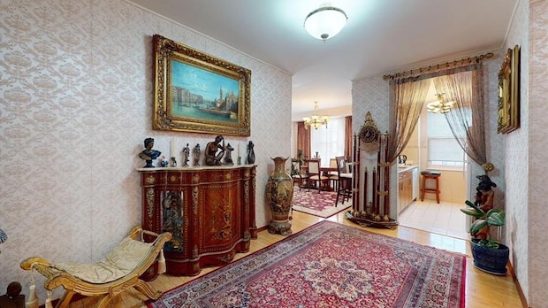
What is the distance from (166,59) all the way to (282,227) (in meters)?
2.74

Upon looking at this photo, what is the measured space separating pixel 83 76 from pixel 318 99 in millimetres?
5145

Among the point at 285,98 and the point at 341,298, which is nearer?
the point at 341,298

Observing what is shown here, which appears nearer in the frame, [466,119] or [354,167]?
[466,119]

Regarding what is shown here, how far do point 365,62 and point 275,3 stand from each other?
1.96 meters

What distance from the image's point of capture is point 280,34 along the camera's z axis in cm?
259

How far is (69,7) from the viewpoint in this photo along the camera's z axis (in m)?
1.79

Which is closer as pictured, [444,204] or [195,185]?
[195,185]

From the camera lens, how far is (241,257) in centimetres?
256

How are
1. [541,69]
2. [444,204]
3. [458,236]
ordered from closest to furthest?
[541,69] < [458,236] < [444,204]

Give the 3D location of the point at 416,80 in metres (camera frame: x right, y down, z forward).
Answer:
(2.37, -1.21, 3.40)

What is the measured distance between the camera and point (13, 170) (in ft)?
5.17

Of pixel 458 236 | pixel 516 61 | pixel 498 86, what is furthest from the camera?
pixel 458 236

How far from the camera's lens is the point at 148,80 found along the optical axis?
88.4 inches

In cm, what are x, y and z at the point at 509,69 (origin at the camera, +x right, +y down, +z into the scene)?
(242, -87, 209)

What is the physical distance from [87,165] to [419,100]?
4.45 meters

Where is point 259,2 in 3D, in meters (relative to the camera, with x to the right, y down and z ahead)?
(-0.14, -1.48, 2.02)

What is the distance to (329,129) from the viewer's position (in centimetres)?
795

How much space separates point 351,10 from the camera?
2084mm

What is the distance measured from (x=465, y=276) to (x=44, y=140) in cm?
411

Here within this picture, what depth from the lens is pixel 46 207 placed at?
67.0 inches

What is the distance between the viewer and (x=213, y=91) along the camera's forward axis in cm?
274

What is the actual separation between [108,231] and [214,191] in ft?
3.36
